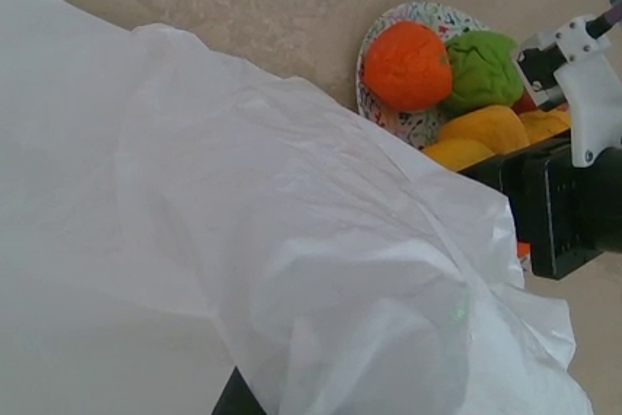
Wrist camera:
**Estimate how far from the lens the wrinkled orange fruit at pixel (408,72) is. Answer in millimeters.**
~415 millimeters.

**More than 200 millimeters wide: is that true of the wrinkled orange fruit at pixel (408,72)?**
No.

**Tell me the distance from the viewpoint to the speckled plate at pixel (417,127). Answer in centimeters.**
~46.5 centimeters.

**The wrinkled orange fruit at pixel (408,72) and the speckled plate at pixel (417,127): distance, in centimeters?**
~6.5 centimeters.

